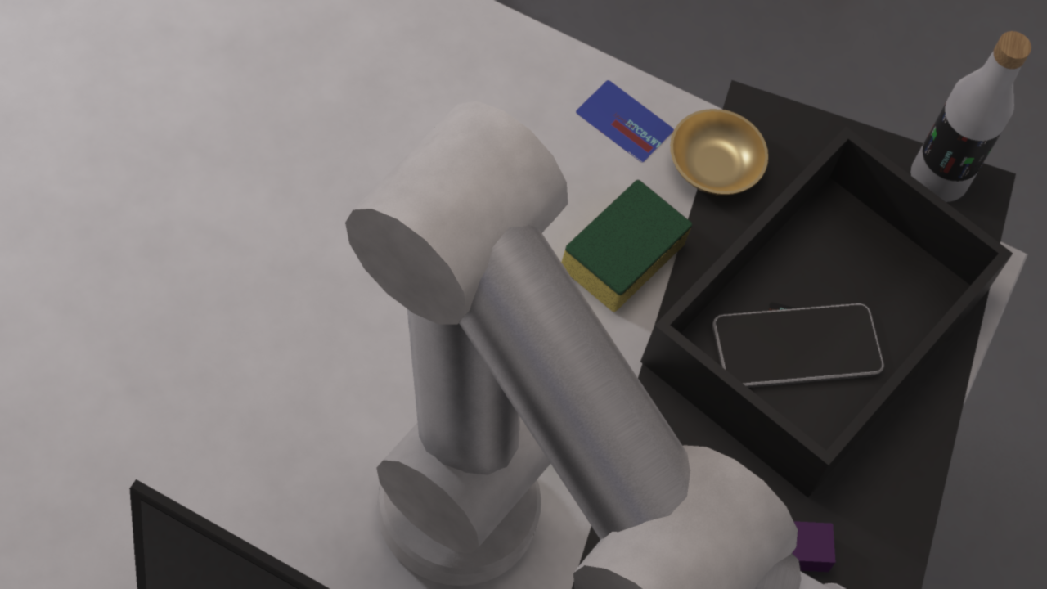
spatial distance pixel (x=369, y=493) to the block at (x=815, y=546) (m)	0.40
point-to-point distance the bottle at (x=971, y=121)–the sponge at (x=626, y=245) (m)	0.34
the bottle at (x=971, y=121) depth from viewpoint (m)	2.05
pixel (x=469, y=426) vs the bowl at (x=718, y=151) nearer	pixel (x=469, y=426)
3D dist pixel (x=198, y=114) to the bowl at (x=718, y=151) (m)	0.51
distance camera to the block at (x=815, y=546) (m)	1.95
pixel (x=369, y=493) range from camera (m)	1.95
